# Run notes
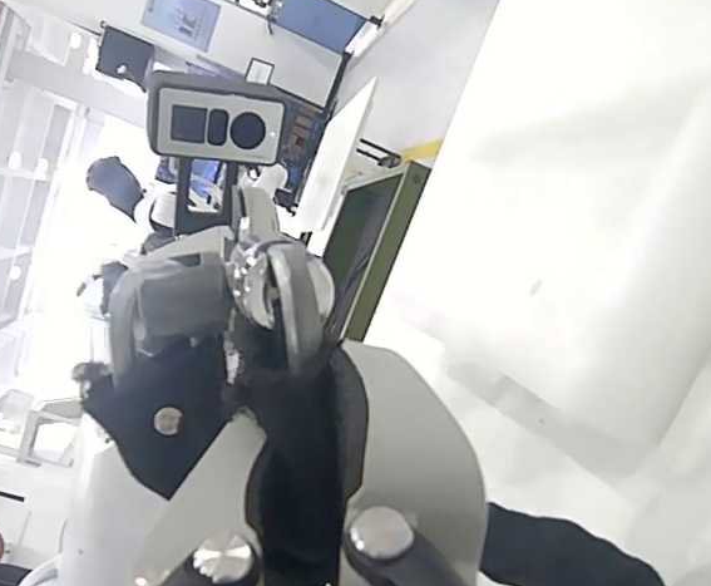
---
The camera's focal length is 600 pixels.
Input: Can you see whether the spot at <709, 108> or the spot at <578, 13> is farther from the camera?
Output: spot at <578, 13>
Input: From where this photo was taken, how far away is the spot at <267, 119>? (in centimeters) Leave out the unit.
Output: 30.9
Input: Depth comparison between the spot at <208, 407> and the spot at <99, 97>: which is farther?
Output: spot at <99, 97>
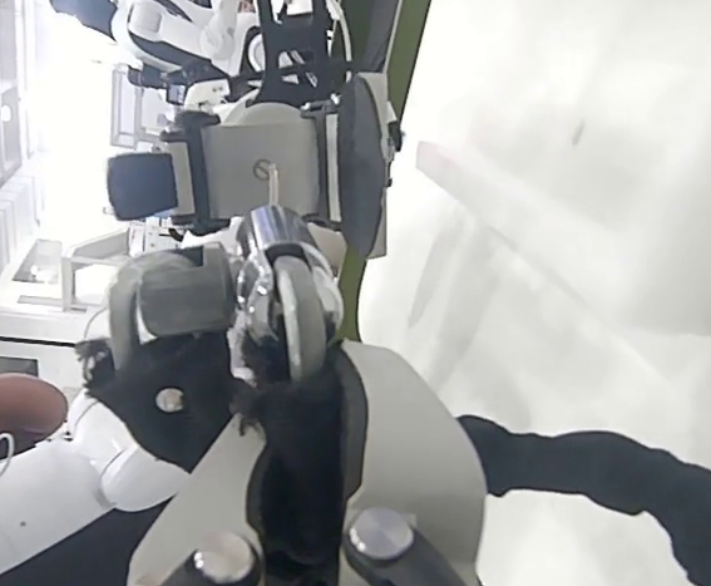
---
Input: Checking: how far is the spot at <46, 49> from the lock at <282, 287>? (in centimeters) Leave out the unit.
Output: 708.3
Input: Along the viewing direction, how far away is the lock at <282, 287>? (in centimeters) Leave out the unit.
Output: 11.0
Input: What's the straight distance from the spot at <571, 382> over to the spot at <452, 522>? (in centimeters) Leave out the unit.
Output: 25.9
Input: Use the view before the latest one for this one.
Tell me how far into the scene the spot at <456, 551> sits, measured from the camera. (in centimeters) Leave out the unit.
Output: 9.4
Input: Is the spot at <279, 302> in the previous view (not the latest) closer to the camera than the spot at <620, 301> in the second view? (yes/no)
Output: yes
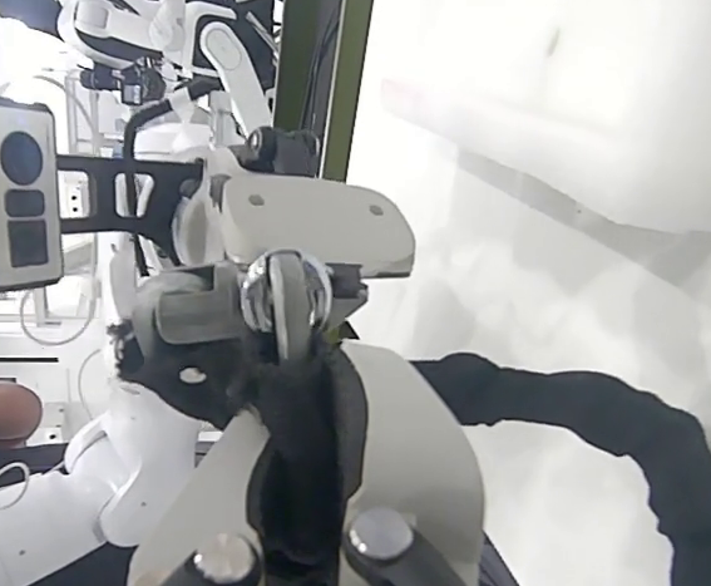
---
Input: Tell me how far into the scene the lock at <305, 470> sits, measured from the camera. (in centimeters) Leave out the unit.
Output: 10.8
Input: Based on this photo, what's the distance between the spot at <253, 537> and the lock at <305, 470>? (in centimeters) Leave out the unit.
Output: 2.5
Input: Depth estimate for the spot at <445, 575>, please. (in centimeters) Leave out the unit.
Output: 7.6
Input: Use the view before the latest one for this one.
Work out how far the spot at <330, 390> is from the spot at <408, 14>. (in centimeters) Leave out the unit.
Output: 67.4
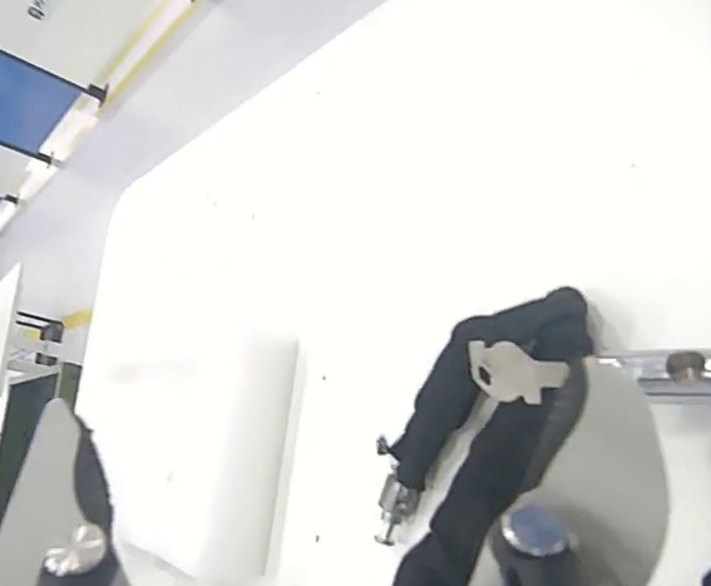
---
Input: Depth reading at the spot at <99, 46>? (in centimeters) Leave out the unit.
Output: 372.1
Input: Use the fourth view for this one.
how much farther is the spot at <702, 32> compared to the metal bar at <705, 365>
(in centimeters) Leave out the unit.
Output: 6.2
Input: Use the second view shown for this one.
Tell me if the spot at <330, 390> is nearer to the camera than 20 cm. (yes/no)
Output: yes
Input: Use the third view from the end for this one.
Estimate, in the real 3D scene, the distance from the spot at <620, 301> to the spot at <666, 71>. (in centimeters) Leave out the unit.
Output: 11.2
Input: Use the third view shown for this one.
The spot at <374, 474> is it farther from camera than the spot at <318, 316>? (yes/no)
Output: no
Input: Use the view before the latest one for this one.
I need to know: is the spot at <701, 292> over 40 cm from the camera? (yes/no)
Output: no
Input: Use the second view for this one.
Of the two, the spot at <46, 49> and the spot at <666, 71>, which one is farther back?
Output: spot at <46, 49>
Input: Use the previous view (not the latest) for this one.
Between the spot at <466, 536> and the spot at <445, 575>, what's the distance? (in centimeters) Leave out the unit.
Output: 1.5
